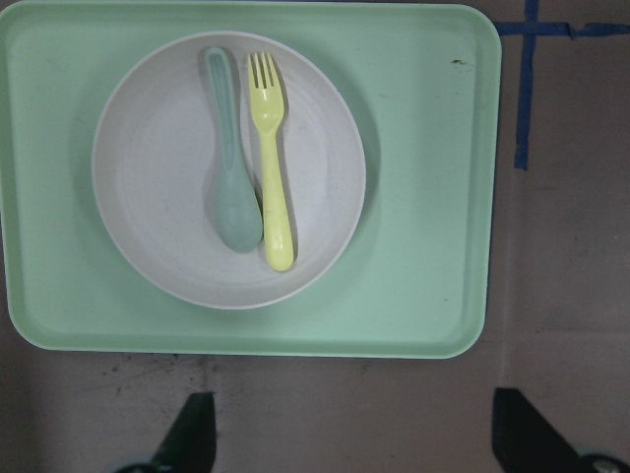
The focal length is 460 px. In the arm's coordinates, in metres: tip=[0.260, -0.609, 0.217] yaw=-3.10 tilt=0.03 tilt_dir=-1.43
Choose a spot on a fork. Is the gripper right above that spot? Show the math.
Fork: pixel (266, 96)
Going straight down, the gripper lands at: (335, 290)
Offset right in the image ≈ -0.047 m
Offset up in the image ≈ 0.149 m
Image right, in the arm's axes = (cos(yaw), sin(yaw)) = (cos(-3.10), sin(-3.10)) = (-0.999, -0.042)
Image up, in the arm's axes = (-sin(yaw), cos(yaw)) = (0.042, -0.999)
Move = offset right × image right + offset up × image up = -0.047 × (-0.999, -0.042) + 0.149 × (0.042, -0.999) = (0.053, -0.147) m
New position = tip + move = (0.260, -0.609) + (0.053, -0.147) = (0.313, -0.756) m
Distance to move = √(0.053² + (-0.147)²) = 0.156 m
Lined up (within 0.02 m)? 0.156 ≥ 0.02, so no
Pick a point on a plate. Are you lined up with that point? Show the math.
Plate: pixel (156, 147)
Going straight down, the gripper lands at: (335, 290)
Offset right in the image ≈ -0.134 m
Offset up in the image ≈ 0.117 m
Image right, in the arm's axes = (cos(yaw), sin(yaw)) = (cos(-3.10), sin(-3.10)) = (-0.999, -0.042)
Image up, in the arm's axes = (-sin(yaw), cos(yaw)) = (0.042, -0.999)
Move = offset right × image right + offset up × image up = -0.134 × (-0.999, -0.042) + 0.117 × (0.042, -0.999) = (0.139, -0.111) m
New position = tip + move = (0.260, -0.609) + (0.139, -0.111) = (0.399, -0.720) m
Distance to move = √(0.139² + (-0.111)²) = 0.178 m
Lined up (within 0.02 m)? 0.178 ≥ 0.02, so no
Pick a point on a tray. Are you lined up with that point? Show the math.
Tray: pixel (414, 68)
Going straight down, the gripper lands at: (335, 290)
Offset right in the image ≈ 0.064 m
Offset up in the image ≈ 0.169 m
Image right, in the arm's axes = (cos(yaw), sin(yaw)) = (cos(-3.10), sin(-3.10)) = (-0.999, -0.042)
Image up, in the arm's axes = (-sin(yaw), cos(yaw)) = (0.042, -0.999)
Move = offset right × image right + offset up × image up = 0.064 × (-0.999, -0.042) + 0.169 × (0.042, -0.999) = (-0.057, -0.172) m
New position = tip + move = (0.260, -0.609) + (-0.057, -0.172) = (0.203, -0.781) m
Distance to move = √((-0.057)² + (-0.172)²) = 0.181 m
Lined up (within 0.02 m)? 0.181 ≥ 0.02, so no
